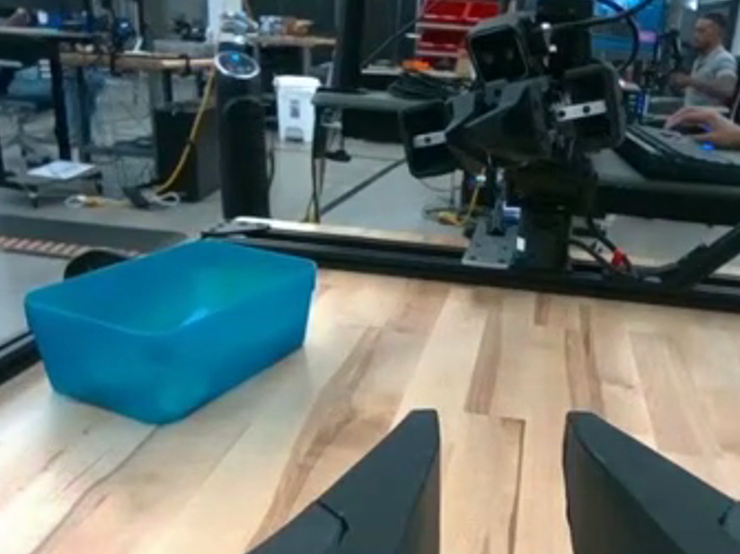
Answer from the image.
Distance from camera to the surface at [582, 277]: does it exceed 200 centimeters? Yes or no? No
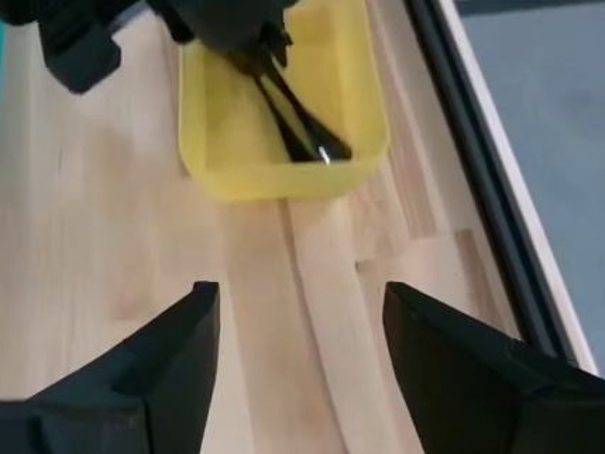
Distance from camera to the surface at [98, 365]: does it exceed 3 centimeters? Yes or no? Yes
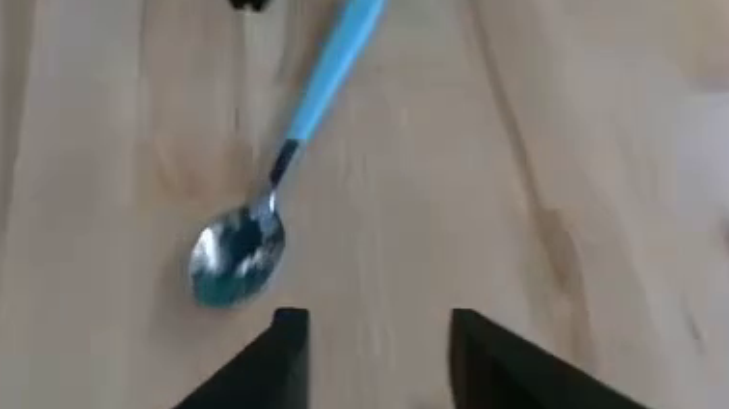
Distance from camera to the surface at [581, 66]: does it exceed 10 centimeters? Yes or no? Yes
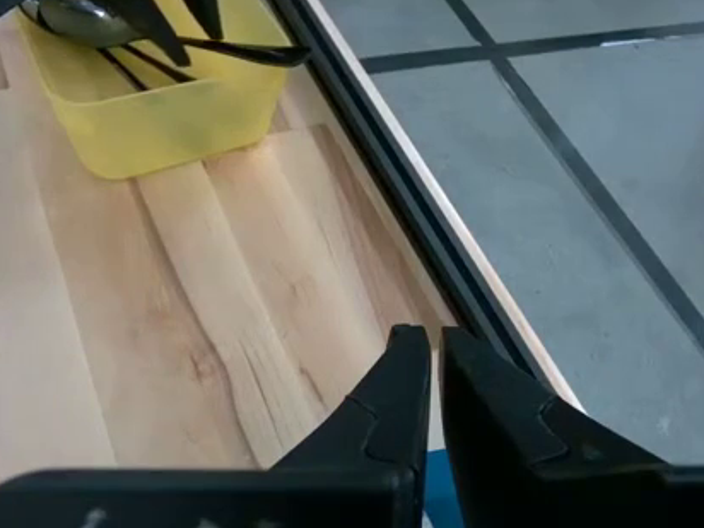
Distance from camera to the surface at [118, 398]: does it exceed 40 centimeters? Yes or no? No
